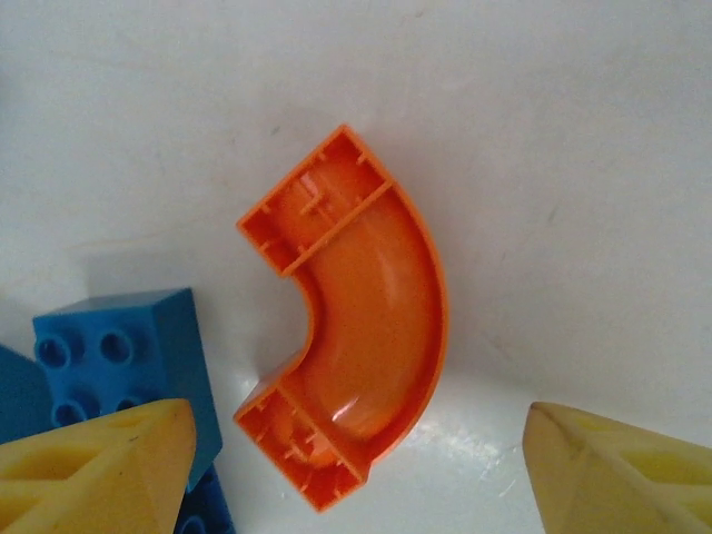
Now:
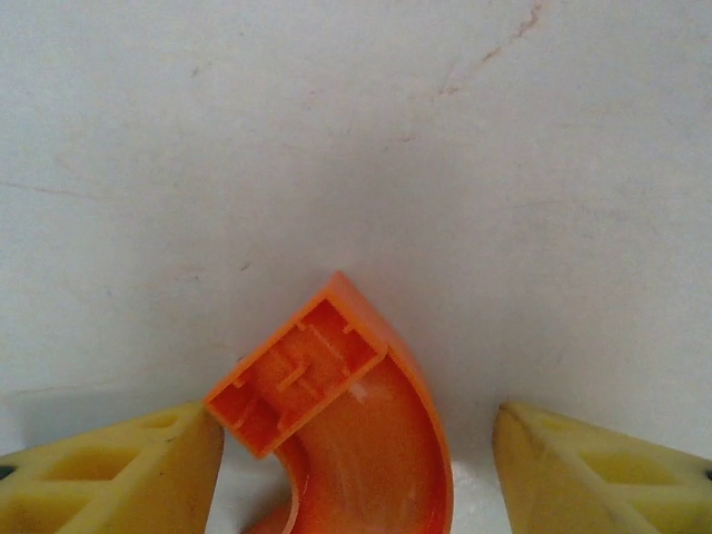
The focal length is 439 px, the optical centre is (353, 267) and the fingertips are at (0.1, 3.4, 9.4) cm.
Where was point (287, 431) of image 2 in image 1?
[306, 252]
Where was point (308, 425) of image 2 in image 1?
[324, 253]
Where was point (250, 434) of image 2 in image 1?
[274, 255]
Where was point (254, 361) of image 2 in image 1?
[280, 187]
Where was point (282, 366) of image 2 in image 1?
[303, 196]
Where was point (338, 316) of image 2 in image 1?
[353, 148]
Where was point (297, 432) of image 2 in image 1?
[314, 257]
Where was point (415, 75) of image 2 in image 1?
out of view
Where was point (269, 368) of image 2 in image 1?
[293, 198]
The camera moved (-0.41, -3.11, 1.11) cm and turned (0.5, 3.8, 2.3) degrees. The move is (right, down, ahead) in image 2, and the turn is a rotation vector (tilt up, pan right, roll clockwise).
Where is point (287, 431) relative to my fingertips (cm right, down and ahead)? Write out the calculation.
In image 1: (306, 252)
Lens distortion: small
Without the rotation = (306, 252) rotated by (-0.5, -3.8, -2.3) degrees = (276, 258)
Shift in y = 258 - 431 = -173 px
Pixels from centre = 258 - 267 = -9 px
Depth = (focal length × move down - pixels from centre × move ahead) / shift = (439 × (-3.11) - (-9) × 1.11) / (-173) = (-1365.29 - (-9.99)) / (-173) = -1355.3 / (-173) = 7.8 cm
Right of the camera = (x - centre x) × depth / focal length = (287 - 353) × 7.8 / 439 = -1.2 cm
Down from the camera = (y - centre y) × depth / focal length = (431 - 267) × 7.8 / 439 = 2.9 cm
From the fingertips = (right, down, depth) - fingertips = (-1.2, 2.9, 7.8) - (0.1, 3.4, 9.4) = (-1.3, -0.5, -1.6) cm
Would the fingertips close on that exact spot? maybe
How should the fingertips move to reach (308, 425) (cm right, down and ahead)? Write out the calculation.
In image 1: (324, 253)
Lens distortion: small
Without the rotation = (324, 253) rotated by (-0.5, -3.8, -2.3) degrees = (294, 259)
Shift in y = 259 - 425 = -166 px
Pixels from centre = 259 - 267 = -8 px
Depth = (focal length × move down - pixels from centre × move ahead) / shift = (439 × (-3.11) - (-8) × 1.11) / (-166) = (-1365.29 - (-8.88)) / (-166) = -1356.41 / (-166) = 8.2 cm
Right of the camera = (x - centre x) × depth / focal length = (308 - 353) × 8.2 / 439 = -0.8 cm
Down from the camera = (y - centre y) × depth / focal length = (425 - 267) × 8.2 / 439 = 3.0 cm
From the fingertips = (right, down, depth) - fingertips = (-0.8, 3.0, 8.2) - (0.1, 3.4, 9.4) = (-0.9, -0.4, -1.2) cm
Would the fingertips close on that exact spot? yes
